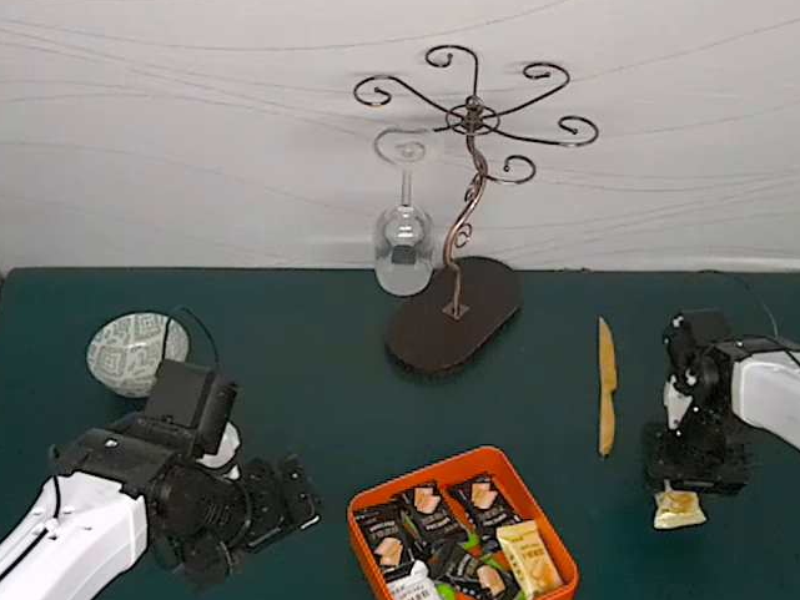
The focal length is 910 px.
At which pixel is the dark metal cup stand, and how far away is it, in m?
(463, 301), 1.166 m
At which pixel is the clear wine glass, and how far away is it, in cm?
(401, 246), 99.4 cm
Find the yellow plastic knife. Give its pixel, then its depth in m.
(608, 359), 1.144 m
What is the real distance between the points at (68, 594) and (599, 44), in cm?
80.7
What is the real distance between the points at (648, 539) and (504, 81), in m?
0.525
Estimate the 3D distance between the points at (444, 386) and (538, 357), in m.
0.128
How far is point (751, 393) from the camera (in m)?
0.747
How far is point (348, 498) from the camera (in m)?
0.953
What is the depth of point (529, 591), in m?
0.918
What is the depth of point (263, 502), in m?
0.759
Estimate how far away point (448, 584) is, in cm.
92.1
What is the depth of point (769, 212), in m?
1.209
